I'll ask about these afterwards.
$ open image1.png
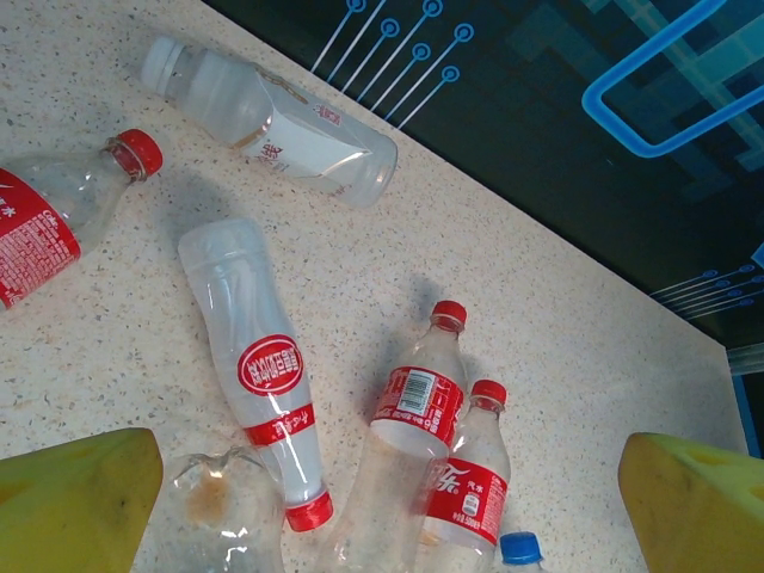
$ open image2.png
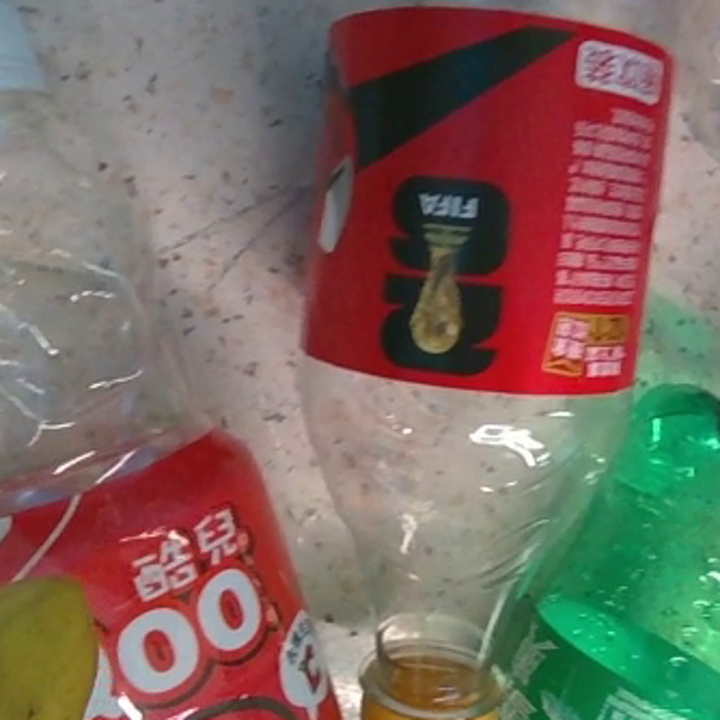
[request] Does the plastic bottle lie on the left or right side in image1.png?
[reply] left
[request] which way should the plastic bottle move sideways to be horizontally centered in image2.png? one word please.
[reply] left
